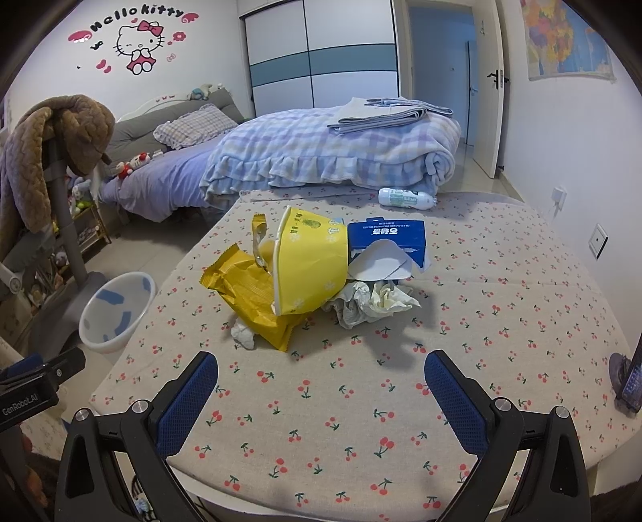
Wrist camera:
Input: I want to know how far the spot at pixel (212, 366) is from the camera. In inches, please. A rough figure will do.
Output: Approx. 4in.
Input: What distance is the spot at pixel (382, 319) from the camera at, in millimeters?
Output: Approx. 268mm.
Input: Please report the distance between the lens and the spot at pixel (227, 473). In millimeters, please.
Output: Approx. 149mm.
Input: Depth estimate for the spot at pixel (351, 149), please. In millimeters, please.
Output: Approx. 457mm.
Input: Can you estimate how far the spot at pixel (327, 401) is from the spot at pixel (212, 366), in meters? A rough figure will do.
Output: Approx. 0.13m.
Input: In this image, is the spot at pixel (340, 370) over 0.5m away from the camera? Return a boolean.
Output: False
